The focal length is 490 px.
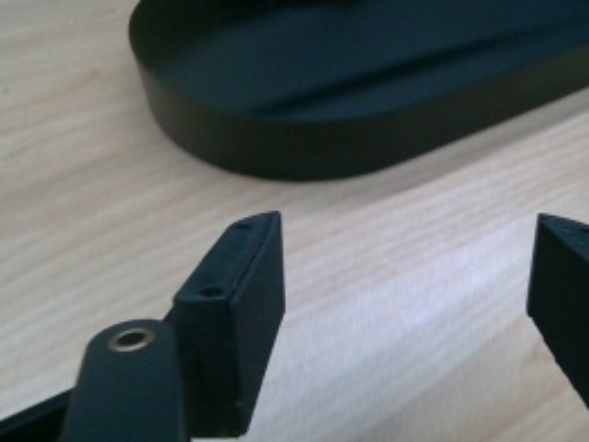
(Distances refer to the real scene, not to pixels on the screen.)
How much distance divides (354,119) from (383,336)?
0.077m

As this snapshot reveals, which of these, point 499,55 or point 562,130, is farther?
point 499,55

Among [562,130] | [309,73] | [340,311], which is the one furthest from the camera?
[309,73]

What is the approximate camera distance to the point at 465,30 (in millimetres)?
267

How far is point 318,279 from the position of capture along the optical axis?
0.541 feet

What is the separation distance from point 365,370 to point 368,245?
47 mm

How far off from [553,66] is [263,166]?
0.137 metres

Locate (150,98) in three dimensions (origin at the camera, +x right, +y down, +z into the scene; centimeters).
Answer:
(-5.7, -4.9, 20.6)

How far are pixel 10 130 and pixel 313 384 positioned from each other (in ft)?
0.557

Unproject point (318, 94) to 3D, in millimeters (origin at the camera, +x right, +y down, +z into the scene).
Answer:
(12, -59, 230)

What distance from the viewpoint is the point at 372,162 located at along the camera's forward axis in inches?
7.54

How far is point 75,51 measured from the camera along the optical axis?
26.3 centimetres

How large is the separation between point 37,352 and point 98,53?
0.538ft

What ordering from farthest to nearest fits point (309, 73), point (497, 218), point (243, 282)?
point (309, 73) > point (497, 218) > point (243, 282)

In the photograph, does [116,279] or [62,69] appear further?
[62,69]

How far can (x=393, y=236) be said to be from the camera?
17.5 centimetres

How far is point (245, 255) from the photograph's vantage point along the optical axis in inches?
3.37

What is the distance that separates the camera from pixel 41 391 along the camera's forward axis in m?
0.145

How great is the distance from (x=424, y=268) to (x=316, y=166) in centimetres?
5.7

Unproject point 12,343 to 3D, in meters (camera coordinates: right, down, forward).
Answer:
(-0.082, 0.036, 0.155)

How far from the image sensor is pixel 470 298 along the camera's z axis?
0.515 ft

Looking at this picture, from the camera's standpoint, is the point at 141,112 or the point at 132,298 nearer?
the point at 132,298

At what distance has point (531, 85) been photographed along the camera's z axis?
8.15 inches
